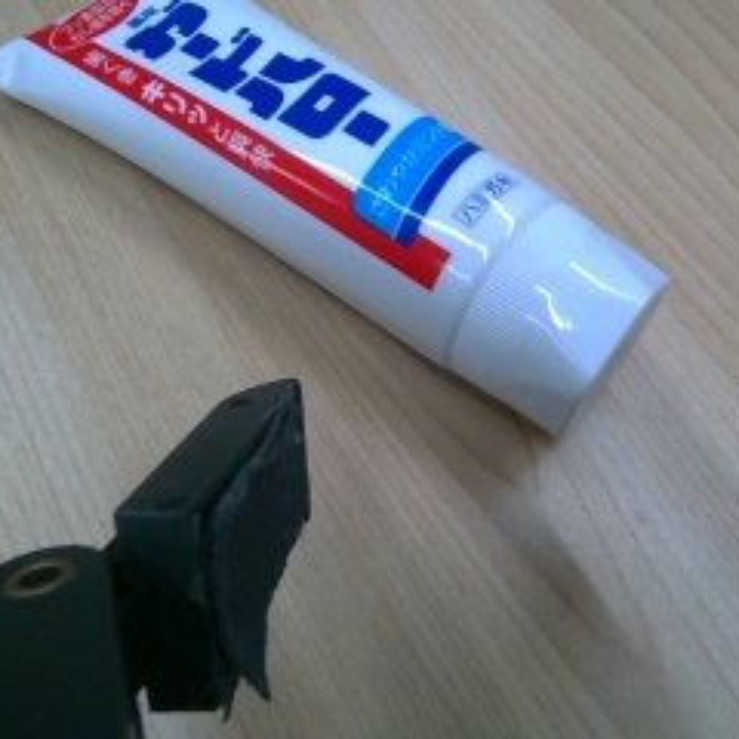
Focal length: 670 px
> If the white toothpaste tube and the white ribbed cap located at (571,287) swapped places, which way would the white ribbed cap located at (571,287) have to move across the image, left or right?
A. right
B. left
B.
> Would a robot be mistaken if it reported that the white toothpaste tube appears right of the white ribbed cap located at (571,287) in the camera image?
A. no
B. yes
B.
